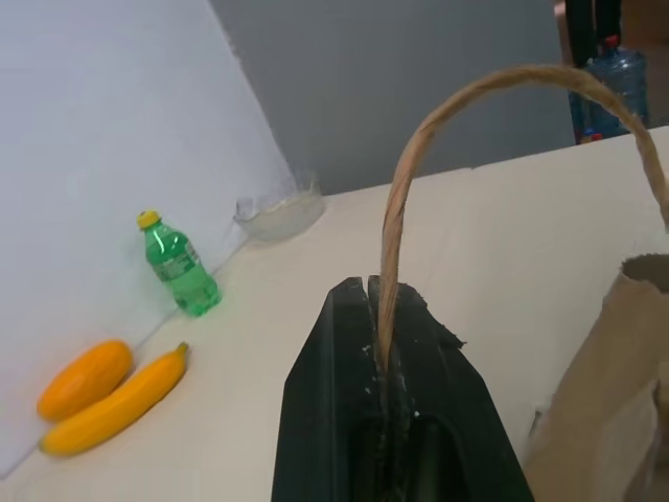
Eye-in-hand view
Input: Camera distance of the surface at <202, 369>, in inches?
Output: 19 inches
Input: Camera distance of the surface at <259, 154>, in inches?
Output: 32 inches
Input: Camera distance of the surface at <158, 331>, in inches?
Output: 24 inches
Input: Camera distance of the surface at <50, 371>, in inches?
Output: 20 inches
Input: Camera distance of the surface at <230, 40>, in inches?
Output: 30 inches
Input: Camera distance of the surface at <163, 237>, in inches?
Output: 22 inches
